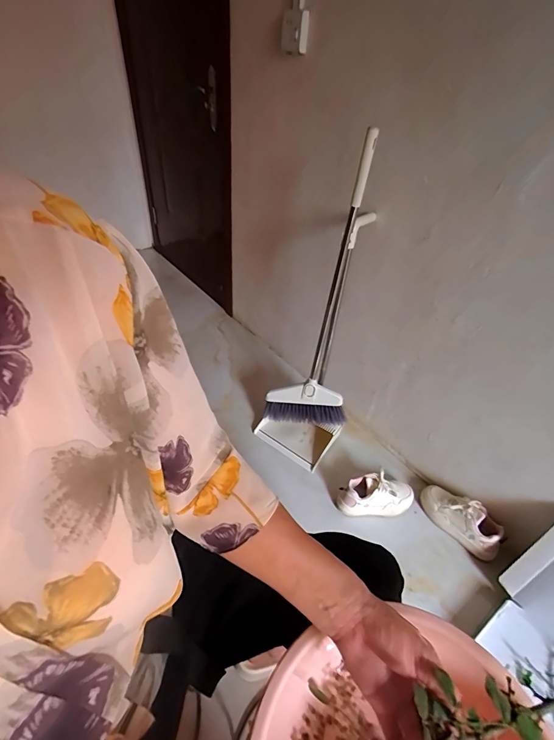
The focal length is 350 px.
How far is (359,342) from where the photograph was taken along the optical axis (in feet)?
4.147

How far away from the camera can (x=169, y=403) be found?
29.9 centimetres

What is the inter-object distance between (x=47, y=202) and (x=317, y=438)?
3.937ft

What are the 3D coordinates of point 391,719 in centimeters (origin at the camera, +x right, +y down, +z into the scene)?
(10.9, 33.1, 33.6)

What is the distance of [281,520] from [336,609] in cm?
9.9

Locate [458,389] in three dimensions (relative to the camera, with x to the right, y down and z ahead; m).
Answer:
(0.527, 0.056, 1.032)

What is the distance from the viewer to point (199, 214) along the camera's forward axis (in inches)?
68.73

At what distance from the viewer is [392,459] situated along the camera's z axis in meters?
1.284

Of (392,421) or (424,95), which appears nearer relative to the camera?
(424,95)

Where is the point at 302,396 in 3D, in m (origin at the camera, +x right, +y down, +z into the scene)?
(0.088, 0.092, 1.237)

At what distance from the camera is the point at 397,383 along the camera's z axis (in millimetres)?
1195

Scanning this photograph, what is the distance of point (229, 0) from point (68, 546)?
1.465 meters

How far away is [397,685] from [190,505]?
10.39 inches

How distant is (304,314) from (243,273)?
0.396 metres

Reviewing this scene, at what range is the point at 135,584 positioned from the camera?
0.764 feet

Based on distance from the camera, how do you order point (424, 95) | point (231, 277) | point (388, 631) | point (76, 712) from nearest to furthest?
point (76, 712), point (388, 631), point (424, 95), point (231, 277)

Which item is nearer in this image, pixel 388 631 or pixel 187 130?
pixel 388 631

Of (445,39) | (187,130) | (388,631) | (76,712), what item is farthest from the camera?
(187,130)

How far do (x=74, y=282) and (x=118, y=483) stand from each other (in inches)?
5.00

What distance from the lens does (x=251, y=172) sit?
1371mm

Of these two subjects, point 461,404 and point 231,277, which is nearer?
point 461,404

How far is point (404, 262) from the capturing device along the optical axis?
3.456ft

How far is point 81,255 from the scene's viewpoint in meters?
0.198
